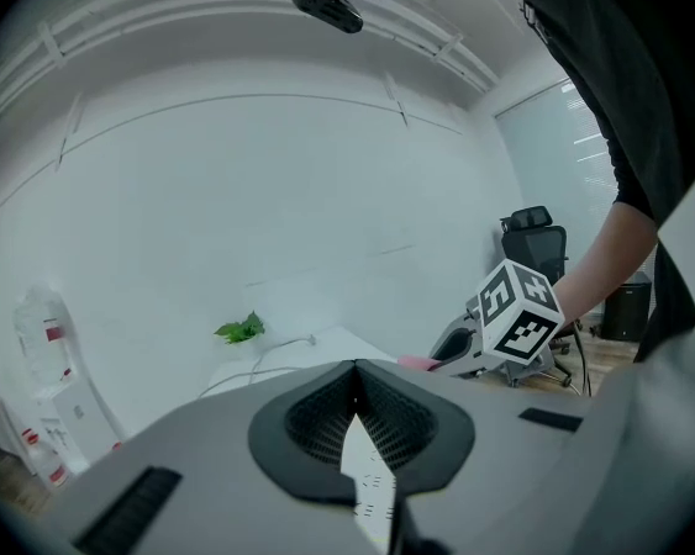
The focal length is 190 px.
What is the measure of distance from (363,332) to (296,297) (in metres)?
0.41

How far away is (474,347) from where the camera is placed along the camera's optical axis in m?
0.21

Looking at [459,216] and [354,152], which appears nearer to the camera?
[354,152]

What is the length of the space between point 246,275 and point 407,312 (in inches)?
37.04

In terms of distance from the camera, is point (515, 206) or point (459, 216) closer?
point (459, 216)

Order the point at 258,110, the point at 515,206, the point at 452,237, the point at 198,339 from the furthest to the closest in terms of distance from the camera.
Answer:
1. the point at 515,206
2. the point at 452,237
3. the point at 258,110
4. the point at 198,339

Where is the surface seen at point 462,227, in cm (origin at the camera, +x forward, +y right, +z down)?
(143.4, 99.6, -43.2)

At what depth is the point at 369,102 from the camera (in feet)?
3.67

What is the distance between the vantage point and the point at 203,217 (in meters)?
0.71

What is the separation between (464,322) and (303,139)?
1.16 m

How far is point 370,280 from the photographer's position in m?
1.04

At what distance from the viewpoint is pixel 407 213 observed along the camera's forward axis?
117.7 centimetres

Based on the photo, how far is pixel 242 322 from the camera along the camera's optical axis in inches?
30.08

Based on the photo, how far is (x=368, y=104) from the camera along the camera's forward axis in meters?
1.11

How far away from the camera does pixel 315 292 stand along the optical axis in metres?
0.91

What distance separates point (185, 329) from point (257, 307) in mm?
347

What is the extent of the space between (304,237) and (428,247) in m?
0.86

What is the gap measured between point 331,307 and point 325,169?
30.04 inches

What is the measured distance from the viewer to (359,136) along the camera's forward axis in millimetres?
1058

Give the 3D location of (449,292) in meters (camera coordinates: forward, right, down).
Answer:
(1.322, 0.786, 0.121)

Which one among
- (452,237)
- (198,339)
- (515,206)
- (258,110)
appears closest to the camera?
(198,339)

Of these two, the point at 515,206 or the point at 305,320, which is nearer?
the point at 305,320

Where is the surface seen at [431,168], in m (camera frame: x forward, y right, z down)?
(1.318, 0.688, -0.898)
